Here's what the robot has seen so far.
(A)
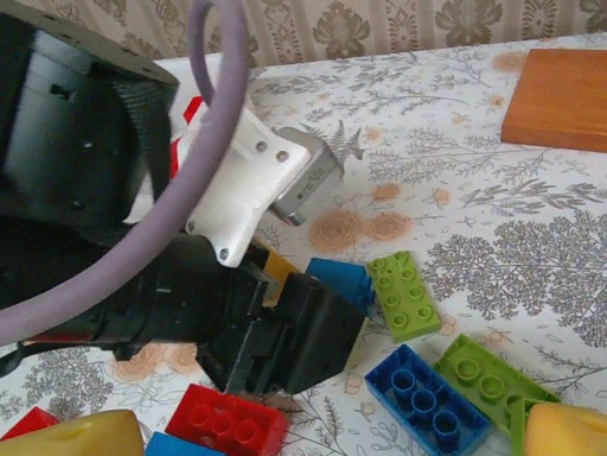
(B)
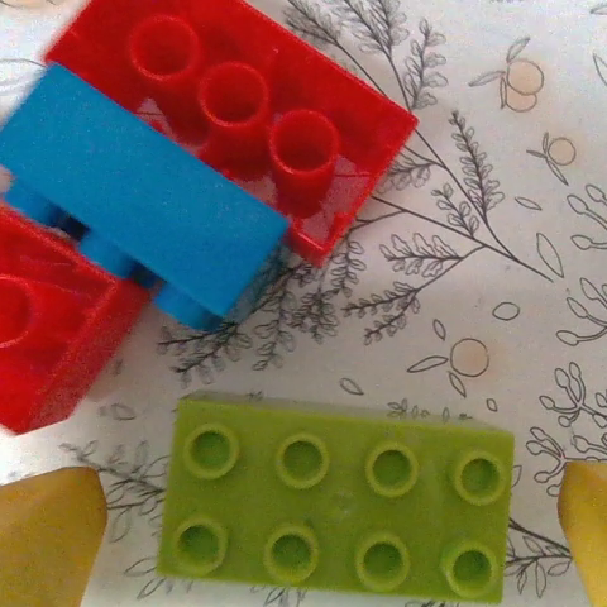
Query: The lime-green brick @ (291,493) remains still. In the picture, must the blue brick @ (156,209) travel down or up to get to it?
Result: down
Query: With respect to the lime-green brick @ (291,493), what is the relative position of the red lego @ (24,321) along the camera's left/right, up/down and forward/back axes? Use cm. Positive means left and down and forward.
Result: (4.9, -3.1, 0.1)
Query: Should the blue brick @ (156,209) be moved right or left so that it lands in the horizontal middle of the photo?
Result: right
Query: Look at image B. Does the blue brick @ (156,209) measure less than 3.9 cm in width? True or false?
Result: True.
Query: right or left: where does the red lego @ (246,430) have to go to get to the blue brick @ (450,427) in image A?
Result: right
